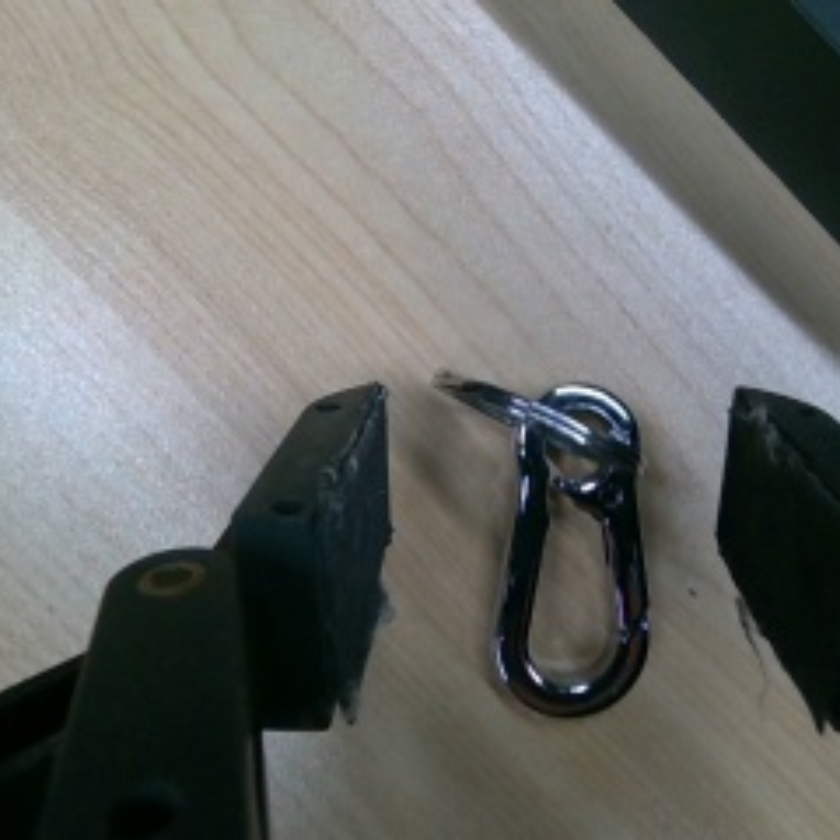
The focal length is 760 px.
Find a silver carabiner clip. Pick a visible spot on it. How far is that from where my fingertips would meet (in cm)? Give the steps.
Where the fingertips would meet: at (555, 464), depth ≈ 11.2 cm
Silver carabiner clip: at (572, 694), depth ≈ 11.3 cm
Forward = object depth − fingertip depth = 11.3 − 11.2 = 0.1 cm
Right of the fingertips ≈ 0.3 cm
Down from the fingertips ≈ 3.4 cm
Straight-line distance = √(forward² + right² + down²) = √(0.1² + 0.3² + 3.4²) = 3.4 cm
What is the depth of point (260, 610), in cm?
7.0
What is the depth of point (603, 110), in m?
0.118
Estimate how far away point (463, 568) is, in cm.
11.5
